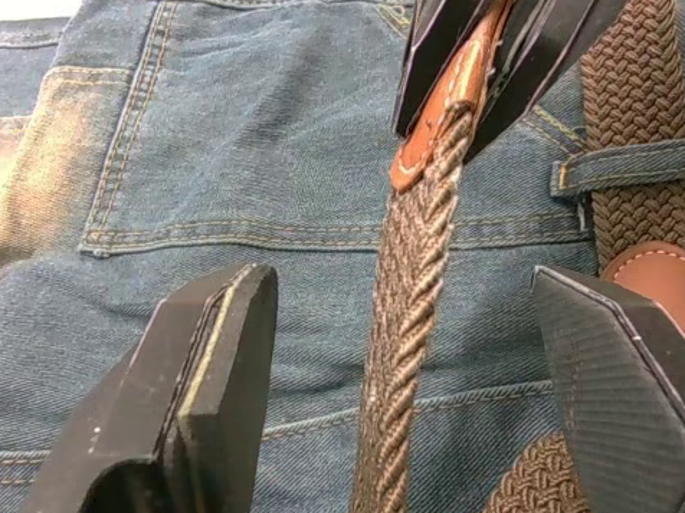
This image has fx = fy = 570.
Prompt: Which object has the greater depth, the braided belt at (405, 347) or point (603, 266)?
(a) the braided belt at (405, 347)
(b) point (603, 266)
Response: (b)

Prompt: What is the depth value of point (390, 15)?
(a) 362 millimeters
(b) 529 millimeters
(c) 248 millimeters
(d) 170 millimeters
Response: (c)

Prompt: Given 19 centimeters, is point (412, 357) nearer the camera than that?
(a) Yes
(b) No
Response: (a)

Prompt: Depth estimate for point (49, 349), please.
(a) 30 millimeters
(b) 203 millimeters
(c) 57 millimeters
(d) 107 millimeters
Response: (b)

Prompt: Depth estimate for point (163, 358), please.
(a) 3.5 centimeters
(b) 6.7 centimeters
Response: (b)

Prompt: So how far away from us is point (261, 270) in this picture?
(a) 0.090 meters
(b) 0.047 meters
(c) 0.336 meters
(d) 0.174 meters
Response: (a)

